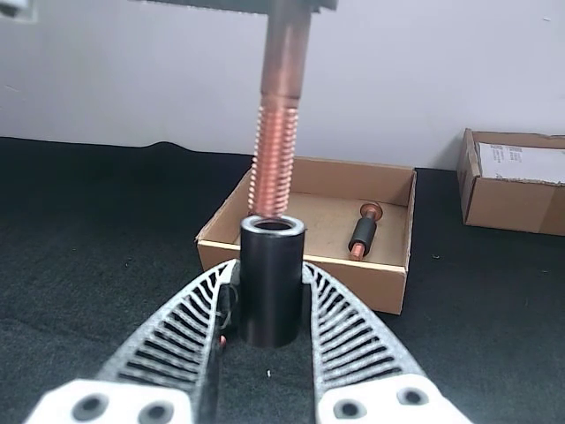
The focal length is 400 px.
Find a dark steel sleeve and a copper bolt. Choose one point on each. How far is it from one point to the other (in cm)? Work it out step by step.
Dark steel sleeve: at (271, 242), depth ~ 10.9 cm
Copper bolt: at (285, 105), depth ~ 10.2 cm
Offset in the image plane ~ 3.5 cm
Depth offset = 10.9 - 10.2 = 0.7 cm
Straight-line distance = sqrt(offset in the image plane**2 + depth offset**2) = sqrt(3.5**2 + 0.7**2) = 3.6 cm
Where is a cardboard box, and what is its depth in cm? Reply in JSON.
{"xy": [330, 190], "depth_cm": 42.2}
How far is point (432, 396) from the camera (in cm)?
7.5
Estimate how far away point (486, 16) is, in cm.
39.2
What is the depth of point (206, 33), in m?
0.47
